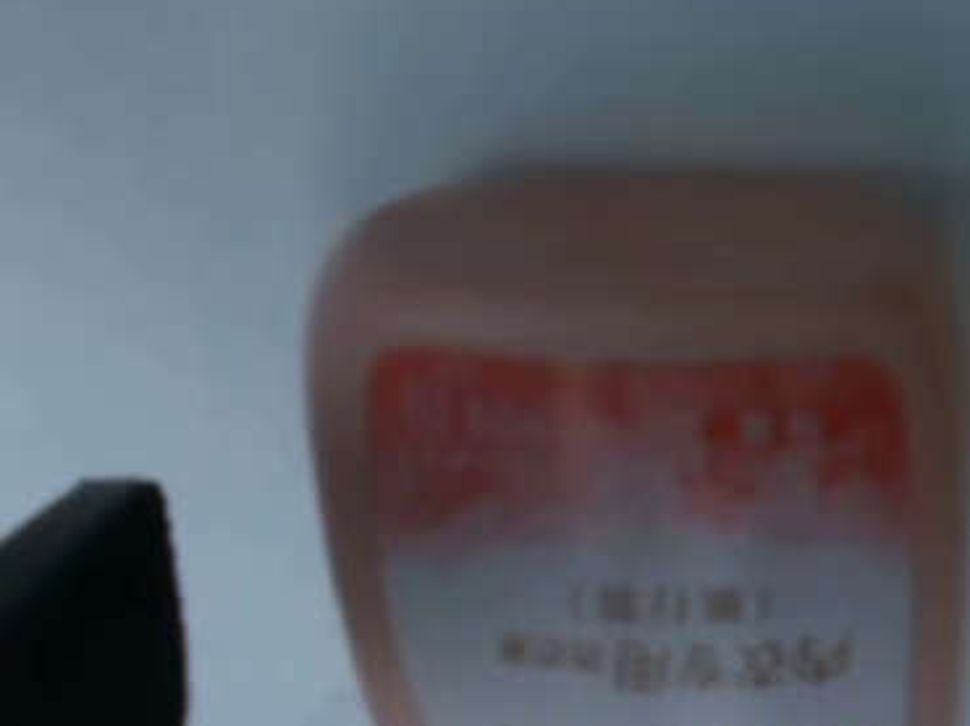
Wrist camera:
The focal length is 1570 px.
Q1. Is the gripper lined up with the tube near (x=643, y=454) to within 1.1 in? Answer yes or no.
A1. yes

